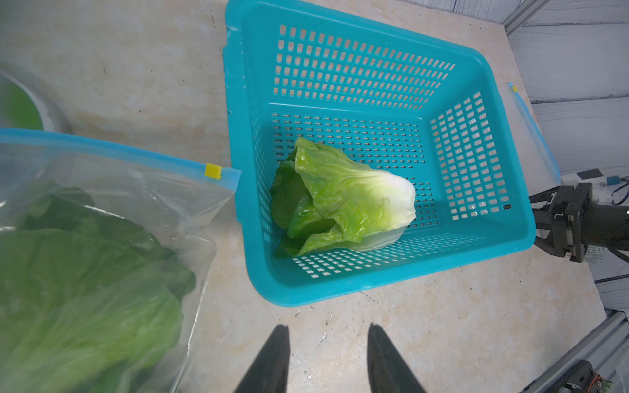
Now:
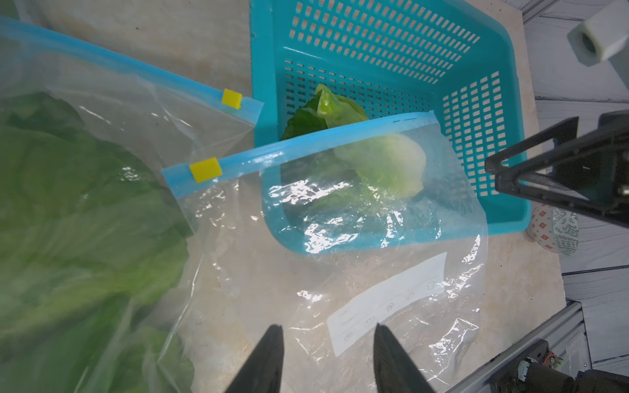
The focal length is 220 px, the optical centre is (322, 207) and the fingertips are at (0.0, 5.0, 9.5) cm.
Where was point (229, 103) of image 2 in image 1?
[211, 175]
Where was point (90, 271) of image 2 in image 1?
[93, 344]
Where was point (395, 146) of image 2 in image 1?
[377, 186]
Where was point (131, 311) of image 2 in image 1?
[129, 378]
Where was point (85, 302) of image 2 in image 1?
[89, 373]
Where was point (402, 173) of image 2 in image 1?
[387, 209]
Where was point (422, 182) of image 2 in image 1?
[413, 211]
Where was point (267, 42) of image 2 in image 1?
[242, 114]
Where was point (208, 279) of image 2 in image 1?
[209, 332]
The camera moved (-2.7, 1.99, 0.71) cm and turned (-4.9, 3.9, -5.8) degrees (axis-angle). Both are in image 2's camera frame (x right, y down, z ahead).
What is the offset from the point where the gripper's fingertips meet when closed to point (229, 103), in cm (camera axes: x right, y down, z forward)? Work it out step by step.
In image 1: (211, 175)
Lens distortion: small, but non-square pixels can throw off triangulation
Depth: about 14.0 cm
Right of the camera: about -6.0 cm
Down from the camera: about -6.3 cm
Offset = (right, down, depth) - fingertips = (-6.0, -6.3, 14.0) - (0.0, 5.0, 9.5) = (-6.0, -11.3, 4.5) cm
Between the fingers? no
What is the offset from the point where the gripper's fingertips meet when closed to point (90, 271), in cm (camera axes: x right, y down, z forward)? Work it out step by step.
In image 1: (93, 344)
Lens distortion: small, but non-square pixels can throw off triangulation
Depth: about 12.4 cm
Right of the camera: about -13.1 cm
Down from the camera: about 3.3 cm
Offset = (right, down, depth) - fingertips = (-13.1, 3.3, 12.4) - (0.0, 5.0, 9.5) = (-13.1, -1.7, 2.9) cm
Between the fingers? no
